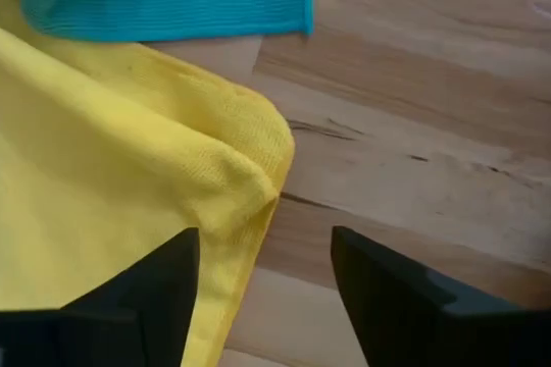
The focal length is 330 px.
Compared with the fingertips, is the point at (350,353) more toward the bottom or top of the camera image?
bottom
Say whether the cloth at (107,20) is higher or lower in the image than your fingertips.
higher
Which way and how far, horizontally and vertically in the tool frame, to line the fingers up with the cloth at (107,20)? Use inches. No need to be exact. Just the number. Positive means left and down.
[+3, -3]
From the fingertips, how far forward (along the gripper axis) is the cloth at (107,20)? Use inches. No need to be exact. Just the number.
4
